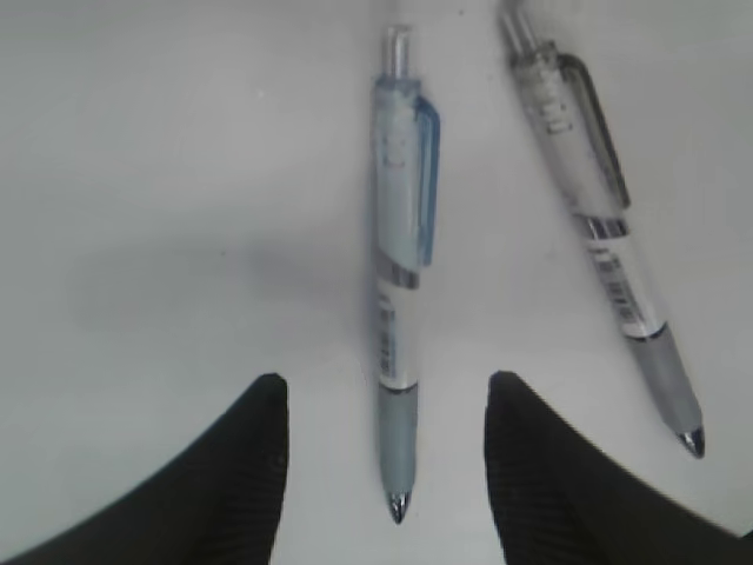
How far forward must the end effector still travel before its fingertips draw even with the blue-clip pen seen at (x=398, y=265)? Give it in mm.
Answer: 39
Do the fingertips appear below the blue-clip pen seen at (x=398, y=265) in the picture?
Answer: Yes.
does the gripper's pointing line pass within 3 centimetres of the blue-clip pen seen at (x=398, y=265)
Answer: Yes.
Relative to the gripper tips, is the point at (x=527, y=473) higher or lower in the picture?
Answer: Lower.
